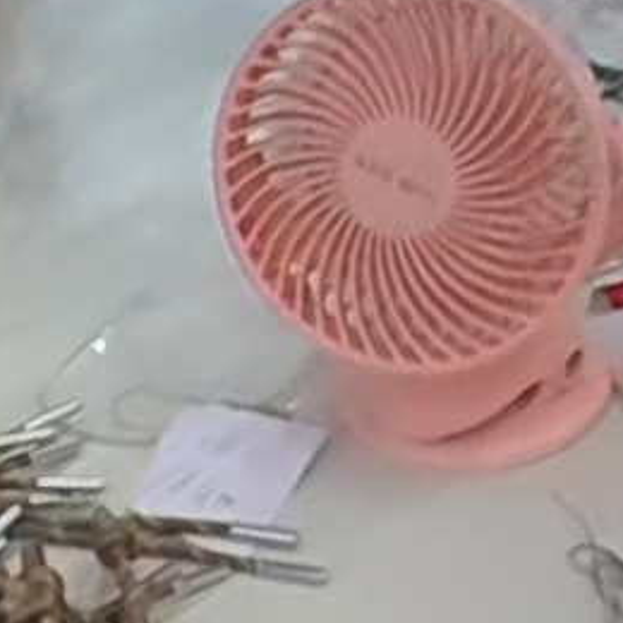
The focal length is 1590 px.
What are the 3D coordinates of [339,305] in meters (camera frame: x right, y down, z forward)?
(0.010, -0.002, 0.579)

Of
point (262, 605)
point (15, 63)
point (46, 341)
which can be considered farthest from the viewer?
point (15, 63)

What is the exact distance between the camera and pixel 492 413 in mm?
619

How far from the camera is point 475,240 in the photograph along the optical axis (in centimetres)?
55.3

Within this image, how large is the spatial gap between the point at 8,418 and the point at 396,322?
18.2 cm

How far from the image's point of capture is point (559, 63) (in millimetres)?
526

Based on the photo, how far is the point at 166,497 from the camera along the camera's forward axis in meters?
0.60

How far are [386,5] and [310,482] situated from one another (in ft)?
0.60

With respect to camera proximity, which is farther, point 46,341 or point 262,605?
point 46,341

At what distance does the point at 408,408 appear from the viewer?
62.1 cm

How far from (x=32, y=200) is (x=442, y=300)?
0.24 meters

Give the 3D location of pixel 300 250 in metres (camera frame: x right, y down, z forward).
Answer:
(-0.004, -0.022, 0.579)

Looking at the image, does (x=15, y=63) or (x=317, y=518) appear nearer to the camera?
(x=317, y=518)

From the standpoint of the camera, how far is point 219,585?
0.56 meters

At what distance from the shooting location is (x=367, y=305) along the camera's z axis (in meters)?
0.57

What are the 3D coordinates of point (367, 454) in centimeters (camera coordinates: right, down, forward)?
(2.2, 5.5, 62.5)

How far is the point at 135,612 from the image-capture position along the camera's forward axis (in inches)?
20.68

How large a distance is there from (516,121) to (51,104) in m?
0.29

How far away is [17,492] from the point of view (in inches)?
23.07

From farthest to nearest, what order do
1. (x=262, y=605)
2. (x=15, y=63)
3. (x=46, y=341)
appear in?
1. (x=15, y=63)
2. (x=46, y=341)
3. (x=262, y=605)

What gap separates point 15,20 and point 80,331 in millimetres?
183

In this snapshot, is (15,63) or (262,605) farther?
(15,63)

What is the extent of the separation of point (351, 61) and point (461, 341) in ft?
0.35
